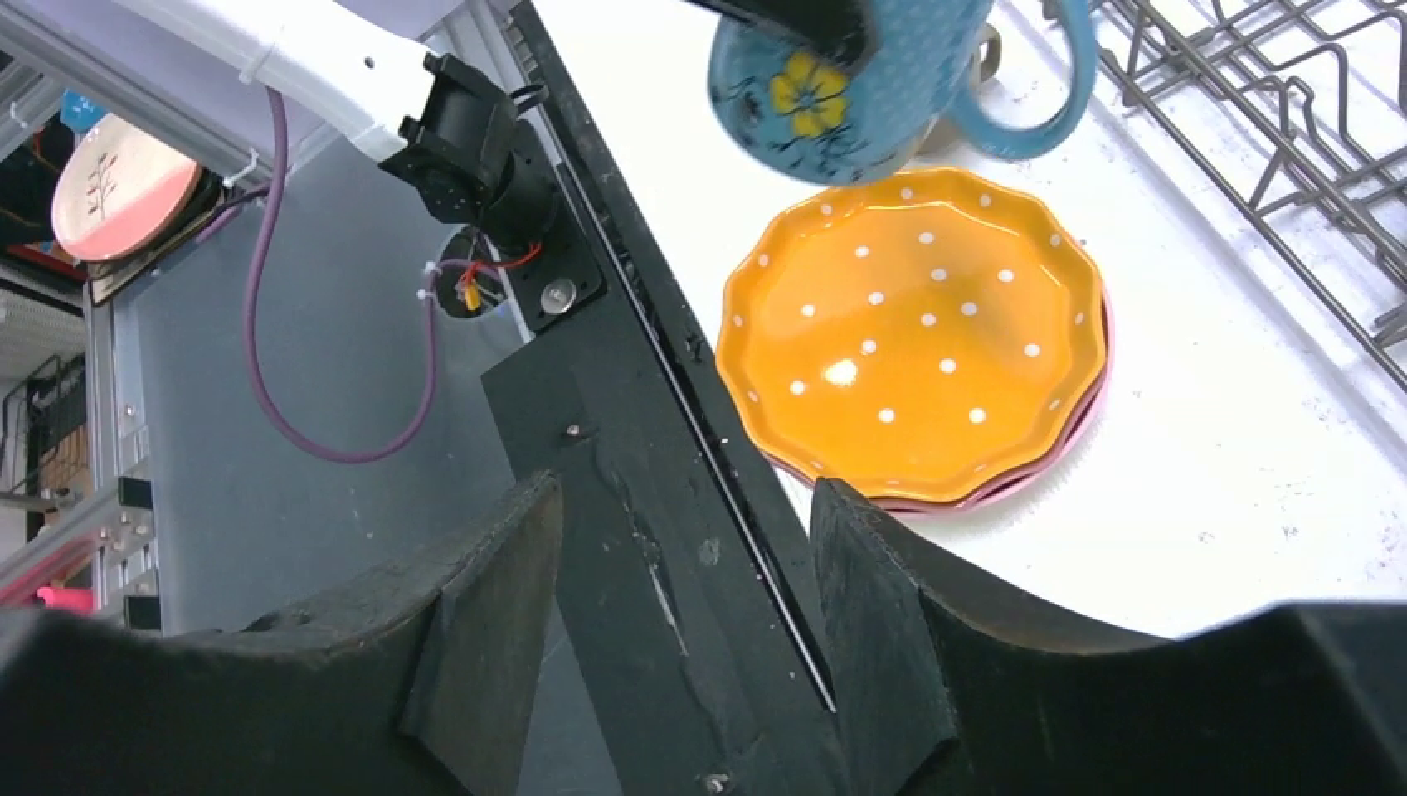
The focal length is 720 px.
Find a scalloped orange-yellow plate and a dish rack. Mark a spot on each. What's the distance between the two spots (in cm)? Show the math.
Scalloped orange-yellow plate: pixel (911, 340), depth ≈ 38.4 cm
Dish rack: pixel (1326, 174), depth ≈ 37.3 cm
Offset in the image plane ≈ 23.3 cm
Depth offset = 38.4 − 37.3 = 1.1 cm
Straight-line distance = √(offset in the image plane² + depth offset²) = √(23.3² + 1.1²) = 23.3 cm
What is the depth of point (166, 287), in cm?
77.5
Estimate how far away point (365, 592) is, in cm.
8.4
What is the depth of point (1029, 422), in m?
0.348
